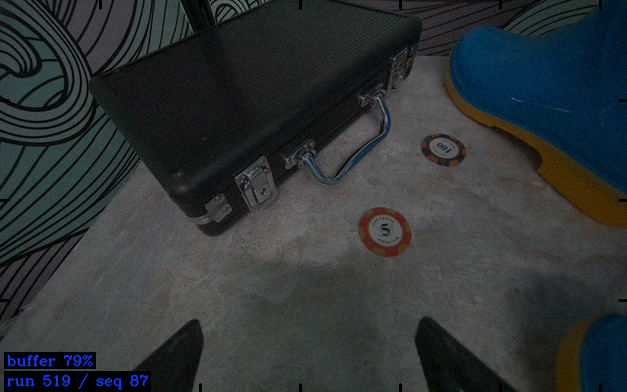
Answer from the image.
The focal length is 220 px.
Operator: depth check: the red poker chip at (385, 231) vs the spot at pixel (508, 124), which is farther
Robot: spot at pixel (508, 124)
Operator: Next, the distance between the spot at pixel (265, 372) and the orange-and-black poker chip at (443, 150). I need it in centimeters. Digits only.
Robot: 23.5
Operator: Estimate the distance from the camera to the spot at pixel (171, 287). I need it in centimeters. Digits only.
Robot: 16.9
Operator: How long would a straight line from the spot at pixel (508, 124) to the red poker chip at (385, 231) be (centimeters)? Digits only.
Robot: 16.0
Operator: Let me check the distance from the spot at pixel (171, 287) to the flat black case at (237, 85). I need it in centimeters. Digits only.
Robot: 16.4
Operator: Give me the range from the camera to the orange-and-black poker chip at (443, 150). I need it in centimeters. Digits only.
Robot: 22.2
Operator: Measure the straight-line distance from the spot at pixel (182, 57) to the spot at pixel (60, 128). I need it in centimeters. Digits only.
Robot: 13.5
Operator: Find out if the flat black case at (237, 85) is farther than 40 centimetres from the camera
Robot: No.
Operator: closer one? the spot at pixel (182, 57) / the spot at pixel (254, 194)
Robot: spot at pixel (254, 194)
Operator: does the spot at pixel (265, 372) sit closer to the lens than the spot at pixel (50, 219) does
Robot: Yes.
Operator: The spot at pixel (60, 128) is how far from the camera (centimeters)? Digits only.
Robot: 21.6
